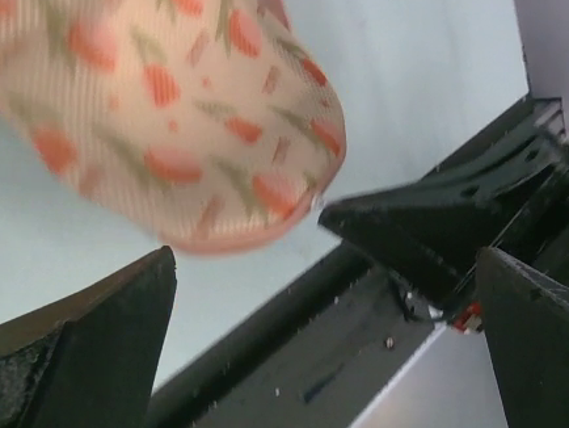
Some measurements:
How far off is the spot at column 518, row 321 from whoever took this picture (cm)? 11.2 cm.
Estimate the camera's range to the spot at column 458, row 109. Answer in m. 0.537 m.
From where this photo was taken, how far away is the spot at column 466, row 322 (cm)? 25.6 cm.
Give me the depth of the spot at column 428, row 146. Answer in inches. 20.1 in.
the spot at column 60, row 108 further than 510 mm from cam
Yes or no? No.
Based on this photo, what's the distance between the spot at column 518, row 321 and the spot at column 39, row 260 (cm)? 27.0 cm.
